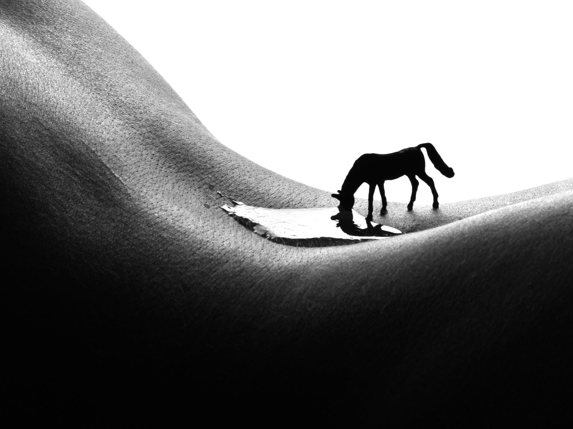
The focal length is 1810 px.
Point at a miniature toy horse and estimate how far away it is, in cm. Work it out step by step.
Location: (391, 171)
Edge pixels: (330, 194), (444, 162)
Size in pixels = sqrt((444 - 330)^2 + (194 - 162)^2) = 118 px
Actual size: about 4.2 cm
Depth = focal length * actual size / size in pixels = 1810 * 4.2 / 118 = 64.4 cm
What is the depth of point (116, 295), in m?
0.56
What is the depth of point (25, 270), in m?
0.56
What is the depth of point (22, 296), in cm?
55.5
